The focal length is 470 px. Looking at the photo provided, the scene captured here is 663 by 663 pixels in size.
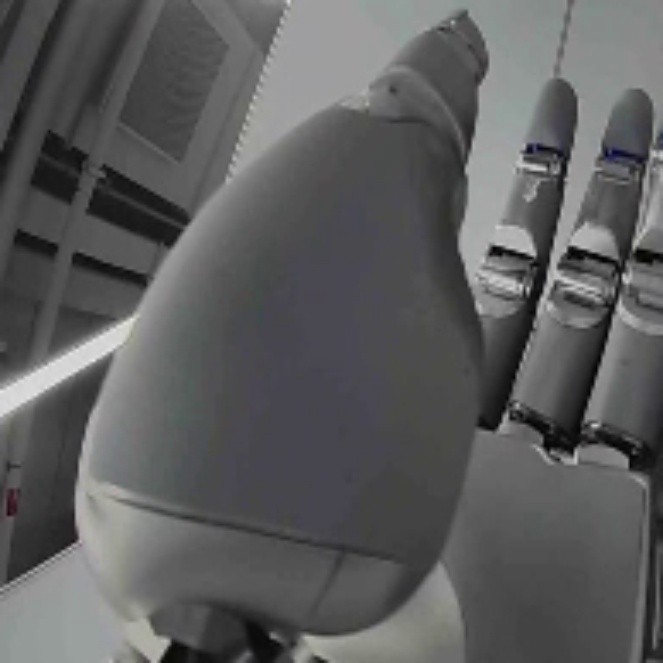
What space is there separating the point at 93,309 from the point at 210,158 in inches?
44.80

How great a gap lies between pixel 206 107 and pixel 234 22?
493mm

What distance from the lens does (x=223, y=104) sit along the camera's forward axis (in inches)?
118.15

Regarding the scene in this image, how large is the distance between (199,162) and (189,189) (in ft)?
0.55

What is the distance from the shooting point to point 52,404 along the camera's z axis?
2538 millimetres

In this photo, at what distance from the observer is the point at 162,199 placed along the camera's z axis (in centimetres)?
290.5

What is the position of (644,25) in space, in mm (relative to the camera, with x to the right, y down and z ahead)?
(755, -557, 828)

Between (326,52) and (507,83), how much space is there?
506 mm

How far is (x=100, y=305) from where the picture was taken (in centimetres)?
279.4

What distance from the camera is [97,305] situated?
2766mm

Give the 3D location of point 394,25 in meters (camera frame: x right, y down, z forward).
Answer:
(0.158, -0.646, 1.096)

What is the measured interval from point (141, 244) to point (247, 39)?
4.280 feet

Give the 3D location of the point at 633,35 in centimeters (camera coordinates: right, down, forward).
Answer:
(72.8, -53.7, 84.3)

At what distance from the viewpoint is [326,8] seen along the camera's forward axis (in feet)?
3.83

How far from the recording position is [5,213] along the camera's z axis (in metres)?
1.76

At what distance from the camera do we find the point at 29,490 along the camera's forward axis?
2.60 meters

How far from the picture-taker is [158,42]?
7.686 feet

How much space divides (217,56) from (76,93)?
39.97 inches

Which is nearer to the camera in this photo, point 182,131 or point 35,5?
point 35,5
